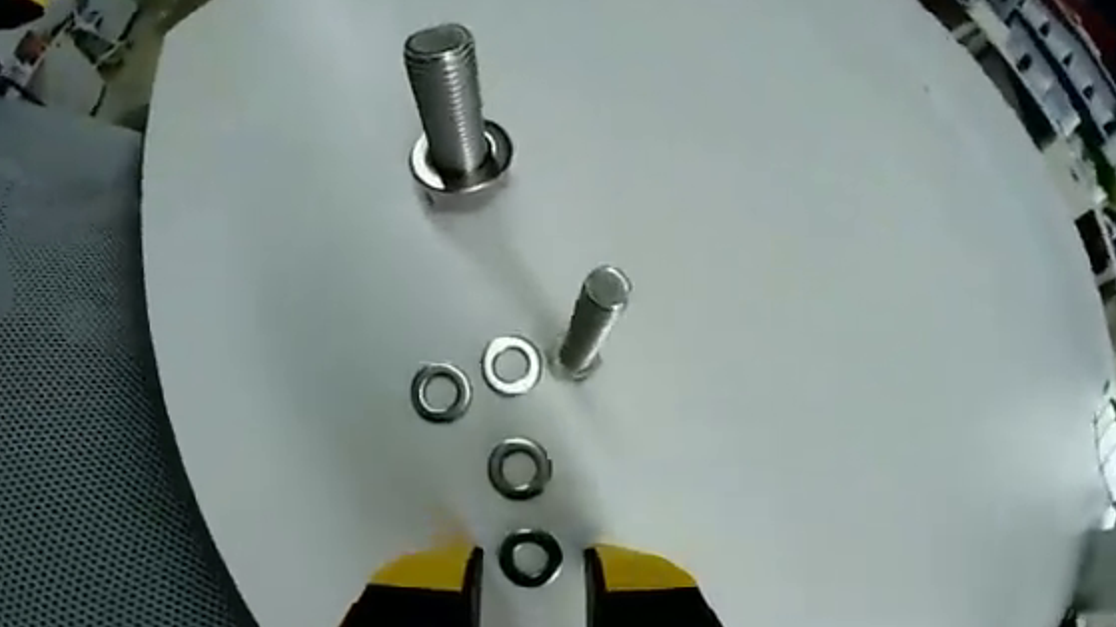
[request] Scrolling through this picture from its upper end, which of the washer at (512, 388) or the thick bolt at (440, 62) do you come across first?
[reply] the thick bolt
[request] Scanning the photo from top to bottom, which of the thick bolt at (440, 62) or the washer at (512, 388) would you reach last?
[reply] the washer
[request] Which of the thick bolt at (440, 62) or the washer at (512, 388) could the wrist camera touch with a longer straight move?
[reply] the washer
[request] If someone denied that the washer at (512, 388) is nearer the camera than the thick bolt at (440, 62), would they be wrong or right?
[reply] right
